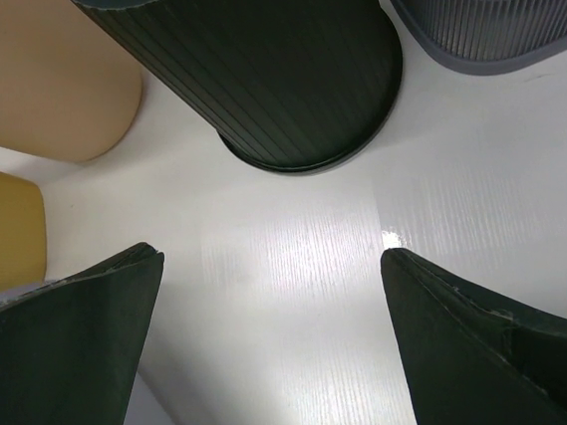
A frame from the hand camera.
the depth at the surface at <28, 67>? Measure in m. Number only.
0.388
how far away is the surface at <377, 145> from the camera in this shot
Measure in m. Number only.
0.427
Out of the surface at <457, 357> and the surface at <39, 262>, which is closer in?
surface at <457, 357>
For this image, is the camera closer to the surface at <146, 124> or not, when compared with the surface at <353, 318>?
no
